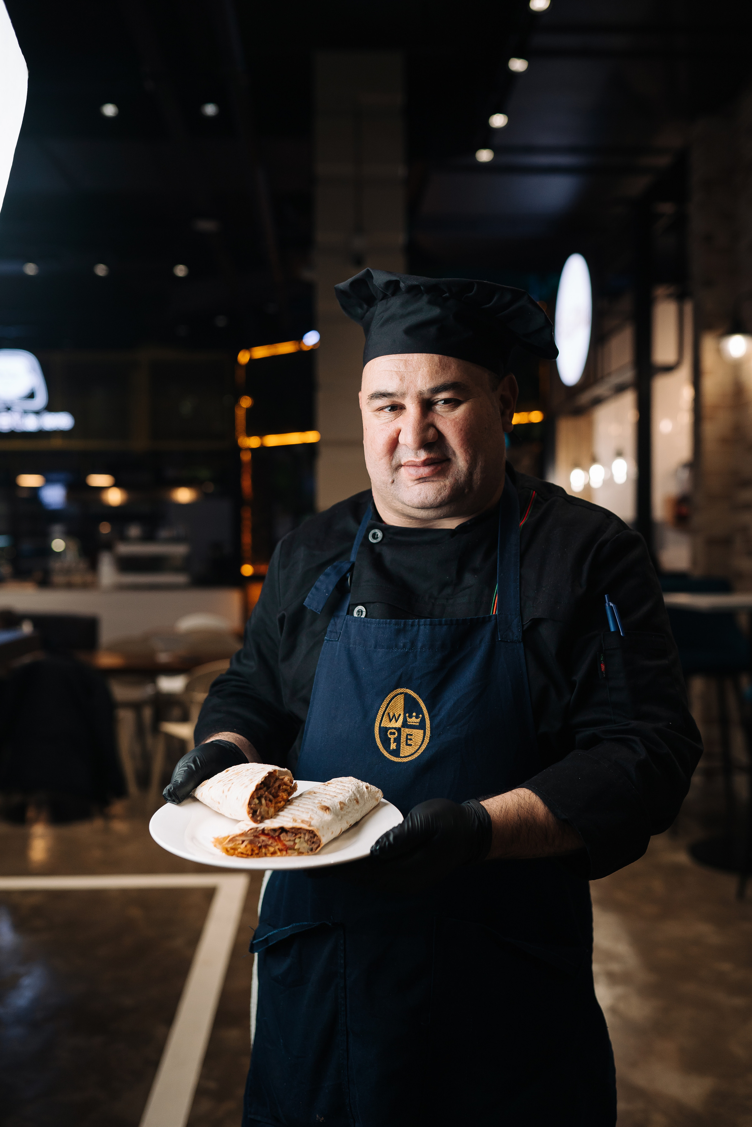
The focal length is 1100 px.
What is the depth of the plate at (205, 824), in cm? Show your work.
Endpoints: (151, 818), (400, 821)
True span ≈ 24.9 cm
Span in the image = sqrt((400 - 151)^2 + (821 - 818)^2) = 249 px
Distance = focal length * true span / span in the image = 1100 * 24.9 / 249 = 110.0 cm
